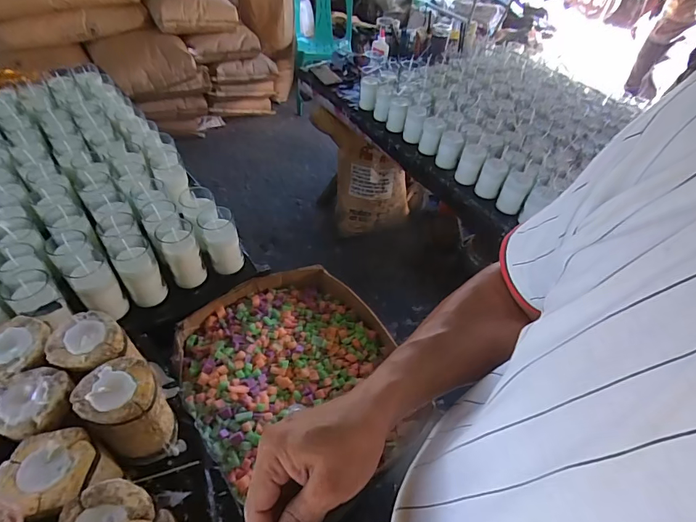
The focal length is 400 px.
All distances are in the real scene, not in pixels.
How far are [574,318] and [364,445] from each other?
16.9 cm

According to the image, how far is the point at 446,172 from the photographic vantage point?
47.51 inches

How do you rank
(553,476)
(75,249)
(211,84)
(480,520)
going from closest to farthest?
(553,476), (480,520), (75,249), (211,84)

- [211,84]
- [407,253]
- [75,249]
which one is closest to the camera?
[75,249]

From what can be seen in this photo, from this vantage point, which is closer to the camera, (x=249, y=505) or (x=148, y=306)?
(x=249, y=505)

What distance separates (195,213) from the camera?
31.05 inches

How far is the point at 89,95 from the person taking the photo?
3.378ft

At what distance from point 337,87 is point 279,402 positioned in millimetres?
1168

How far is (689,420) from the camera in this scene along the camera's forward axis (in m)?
0.163

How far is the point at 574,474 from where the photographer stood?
7.75 inches

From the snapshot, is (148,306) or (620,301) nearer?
(620,301)

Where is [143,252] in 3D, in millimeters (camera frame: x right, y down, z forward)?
(-362, -14, 716)

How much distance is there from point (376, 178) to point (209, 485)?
3.796ft

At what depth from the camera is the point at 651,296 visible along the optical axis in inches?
7.58

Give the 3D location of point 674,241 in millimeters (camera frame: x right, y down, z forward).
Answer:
(162, -10, 197)

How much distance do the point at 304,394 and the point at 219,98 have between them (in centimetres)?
200.4

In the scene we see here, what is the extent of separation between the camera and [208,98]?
222.4cm

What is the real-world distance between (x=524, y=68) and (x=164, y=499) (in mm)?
1760

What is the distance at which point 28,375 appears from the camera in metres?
0.518

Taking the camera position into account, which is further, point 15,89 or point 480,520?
point 15,89

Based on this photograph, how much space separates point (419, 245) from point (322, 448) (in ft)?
5.365

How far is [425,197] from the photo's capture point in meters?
1.943

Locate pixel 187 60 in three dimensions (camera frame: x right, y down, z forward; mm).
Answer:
(-755, -941, 1887)
